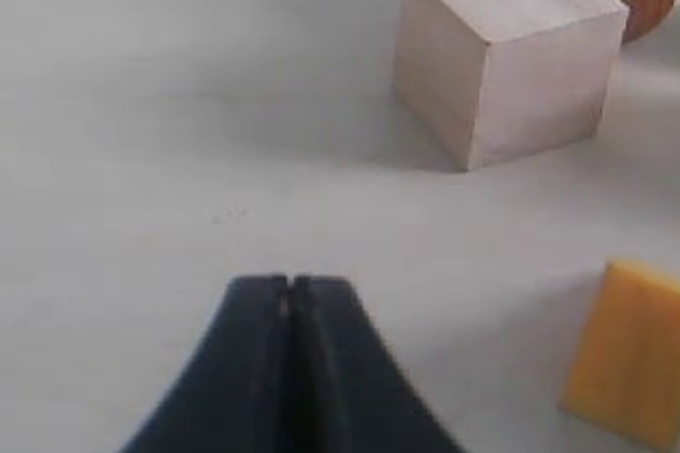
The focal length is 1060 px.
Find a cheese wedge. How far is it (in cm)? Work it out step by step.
Location: (644, 352)
Opposite edges: (612, 433), (670, 277)
Size in the image = √((670 − 612)² + (433 − 277)²) = 166 px
True size ≈ 4.8 cm
Distance from the camera = focal length × true size / size in the image = 1060 × 4.8 / 166 = 30.7 cm
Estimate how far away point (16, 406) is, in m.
0.318
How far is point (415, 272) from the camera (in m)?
0.360
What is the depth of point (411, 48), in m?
0.424
